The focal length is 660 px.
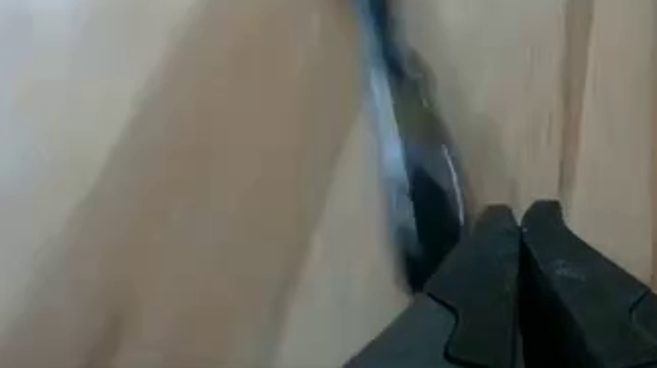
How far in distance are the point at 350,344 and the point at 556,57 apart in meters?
0.072

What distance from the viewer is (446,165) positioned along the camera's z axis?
0.120 metres

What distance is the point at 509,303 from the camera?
71 mm

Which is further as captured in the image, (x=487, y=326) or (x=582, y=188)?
(x=582, y=188)

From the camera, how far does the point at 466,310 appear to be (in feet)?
0.228

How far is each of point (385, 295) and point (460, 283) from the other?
0.125 ft

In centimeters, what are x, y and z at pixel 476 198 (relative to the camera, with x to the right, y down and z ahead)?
(2.7, 0.3, 12.0)

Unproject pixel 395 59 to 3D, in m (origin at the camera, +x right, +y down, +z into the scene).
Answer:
(0.014, -0.025, 0.134)

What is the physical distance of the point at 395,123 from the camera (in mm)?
124

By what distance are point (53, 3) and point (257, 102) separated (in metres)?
0.059

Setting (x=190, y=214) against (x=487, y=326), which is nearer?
(x=487, y=326)

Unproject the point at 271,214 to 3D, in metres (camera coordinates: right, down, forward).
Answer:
(-0.010, 0.005, 0.125)

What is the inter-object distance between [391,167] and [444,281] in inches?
1.78

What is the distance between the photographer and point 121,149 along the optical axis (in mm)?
137

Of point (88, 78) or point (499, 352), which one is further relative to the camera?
point (88, 78)

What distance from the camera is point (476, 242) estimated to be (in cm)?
8.9

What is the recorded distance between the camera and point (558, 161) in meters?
0.120

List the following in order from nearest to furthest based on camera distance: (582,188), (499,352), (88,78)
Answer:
(499,352) < (582,188) < (88,78)

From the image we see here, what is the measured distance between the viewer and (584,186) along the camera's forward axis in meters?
0.117

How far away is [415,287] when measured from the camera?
0.362 feet

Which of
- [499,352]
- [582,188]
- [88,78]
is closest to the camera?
[499,352]

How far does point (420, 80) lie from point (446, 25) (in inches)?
0.68

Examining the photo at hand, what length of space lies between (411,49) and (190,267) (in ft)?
0.201
